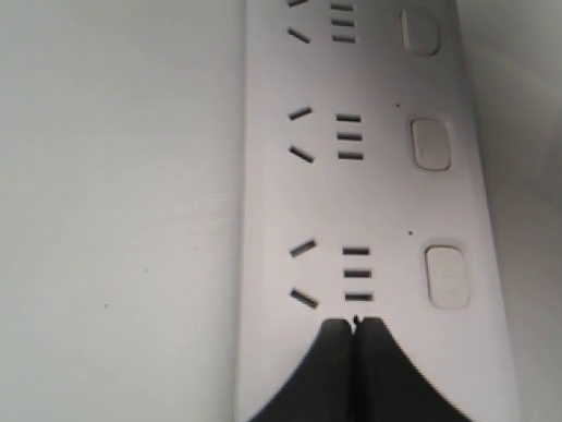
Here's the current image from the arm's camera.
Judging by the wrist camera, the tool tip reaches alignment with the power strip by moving up.
